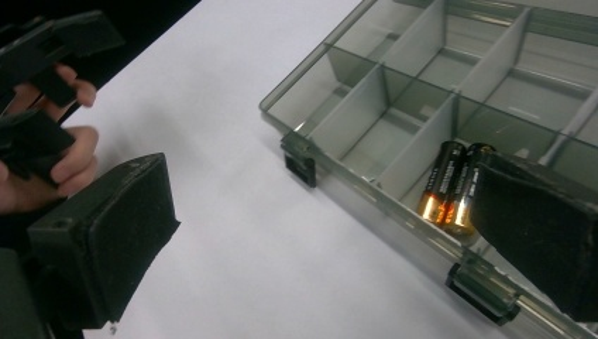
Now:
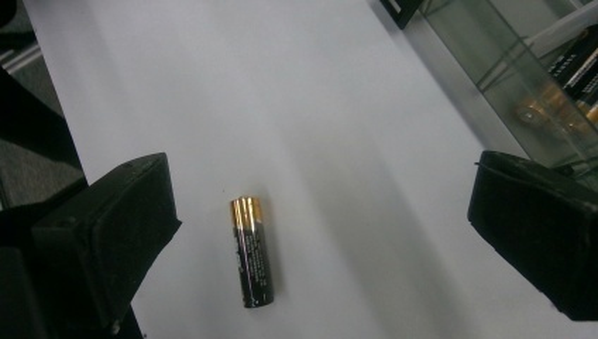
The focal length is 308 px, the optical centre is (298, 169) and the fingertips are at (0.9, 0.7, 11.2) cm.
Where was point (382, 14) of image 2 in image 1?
[299, 180]
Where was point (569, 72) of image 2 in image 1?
[438, 184]
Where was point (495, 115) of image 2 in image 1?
[406, 231]
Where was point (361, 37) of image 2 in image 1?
[288, 201]
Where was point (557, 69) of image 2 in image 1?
[429, 183]
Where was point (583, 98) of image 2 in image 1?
[458, 198]
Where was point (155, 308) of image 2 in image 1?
out of view
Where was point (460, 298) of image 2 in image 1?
out of view
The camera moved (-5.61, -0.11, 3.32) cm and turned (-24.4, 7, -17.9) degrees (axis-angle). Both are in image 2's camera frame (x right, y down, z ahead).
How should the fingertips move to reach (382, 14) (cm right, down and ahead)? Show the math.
Match in image 1: (299, 180)
Lens distortion: small
Without the rotation = (299, 180) rotated by (24.4, -7, 17.9) degrees = (278, 38)
Parallax in x = 278 - 382 = -104 px
Pixels from centre = 278 - 298 = -20 px
Depth = (focal length · move right - pixels from centre · move ahead) / parallax = (308 · (-5.61) - (-20) · 3.32) / (-104) = (-1727.88 - (-66.4)) / (-104) = -1661.48 / (-104) = 16.0 cm
Right of the camera = (x - centre x) · depth / focal length = (382 - 298) · 16.0 / 308 = 4.4 cm
Down from the camera = (y - centre y) · depth / focal length = (14 - 169) · 16.0 / 308 = -8.1 cm
From the fingertips = (right, down, depth) - fingertips = (4.4, -8.1, 16.0) - (0.9, 0.7, 11.2) = (3.5, -8.8, 4.8) cm
Would the fingertips close on that exact spot? no
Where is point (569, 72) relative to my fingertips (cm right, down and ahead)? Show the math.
Match in image 1: (438, 184)
Lens distortion: small
Without the rotation = (438, 184) rotated by (24.4, -7, 17.9) degrees = (409, 90)
Parallax in x = 409 - 569 = -160 px
Pixels from centre = 409 - 298 = 111 px
Depth = (focal length · move right - pixels from centre · move ahead) / parallax = (308 · (-5.61) - 111 · 3.32) / (-160) = (-1727.88 - 368.52) / (-160) = -2096.4 / (-160) = 13.1 cm
Right of the camera = (x - centre x) · depth / focal length = (569 - 298) · 13.1 / 308 = 11.5 cm
Down from the camera = (y - centre y) · depth / focal length = (72 - 169) · 13.1 / 308 = -4.1 cm
From the fingertips = (right, down, depth) - fingertips = (11.5, -4.1, 13.1) - (0.9, 0.7, 11.2) = (10.6, -4.8, 1.9) cm
Would the fingertips close on that exact spot? no
